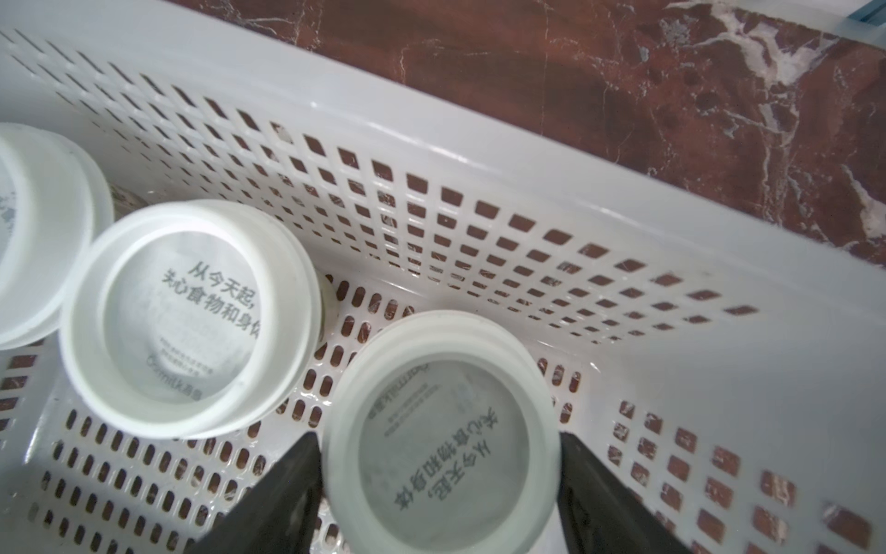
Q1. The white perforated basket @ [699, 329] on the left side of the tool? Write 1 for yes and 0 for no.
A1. 0

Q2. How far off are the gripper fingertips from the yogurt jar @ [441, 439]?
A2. 0.5 in.

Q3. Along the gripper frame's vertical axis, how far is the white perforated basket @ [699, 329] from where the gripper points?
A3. Up 1.0 in.

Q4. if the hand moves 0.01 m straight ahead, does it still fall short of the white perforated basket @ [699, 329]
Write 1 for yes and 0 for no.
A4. 1

